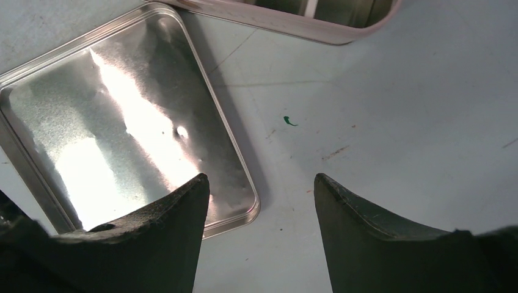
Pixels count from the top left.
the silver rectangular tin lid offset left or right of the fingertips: 0.116 m left
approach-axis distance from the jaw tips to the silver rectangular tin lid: 0.067 m
